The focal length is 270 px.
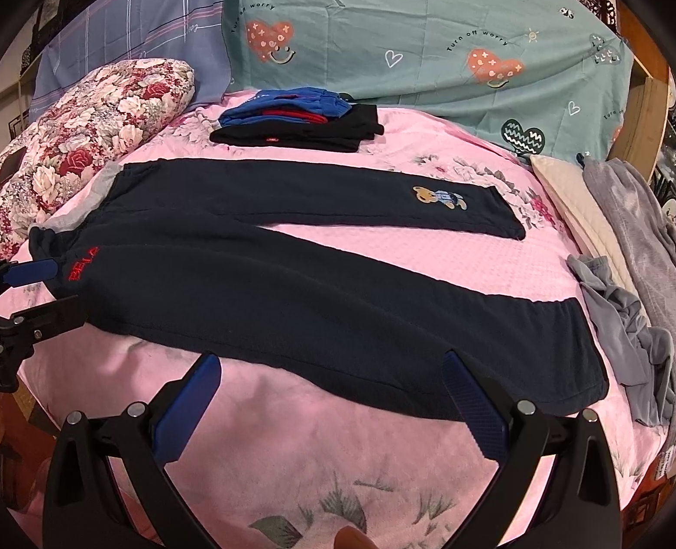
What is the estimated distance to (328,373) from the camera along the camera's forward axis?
15.4 centimetres

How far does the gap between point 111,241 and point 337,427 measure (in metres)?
0.29

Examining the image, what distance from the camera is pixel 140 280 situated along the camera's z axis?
0.18 meters

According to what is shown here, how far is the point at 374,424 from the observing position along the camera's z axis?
0.451 ft

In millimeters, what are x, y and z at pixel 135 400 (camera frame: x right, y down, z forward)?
(-127, 79, 117)

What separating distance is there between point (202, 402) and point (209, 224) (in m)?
0.20

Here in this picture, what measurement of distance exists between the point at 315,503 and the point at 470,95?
0.81m

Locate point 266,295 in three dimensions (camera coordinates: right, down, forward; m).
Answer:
(-0.053, 0.016, 0.191)

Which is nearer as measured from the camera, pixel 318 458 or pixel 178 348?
pixel 318 458

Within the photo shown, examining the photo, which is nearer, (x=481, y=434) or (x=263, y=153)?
(x=481, y=434)

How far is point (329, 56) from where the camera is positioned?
511 millimetres

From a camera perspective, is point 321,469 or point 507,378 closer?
point 321,469

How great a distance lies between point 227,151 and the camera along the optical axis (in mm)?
404

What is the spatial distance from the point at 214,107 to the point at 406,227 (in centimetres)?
61.4

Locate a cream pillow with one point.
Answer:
[566,185]

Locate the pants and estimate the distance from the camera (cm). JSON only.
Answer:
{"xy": [293, 289], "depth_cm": 19.7}

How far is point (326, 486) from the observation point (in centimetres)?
10.6

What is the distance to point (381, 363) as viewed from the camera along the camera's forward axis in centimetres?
16.3

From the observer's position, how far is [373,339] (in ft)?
0.57
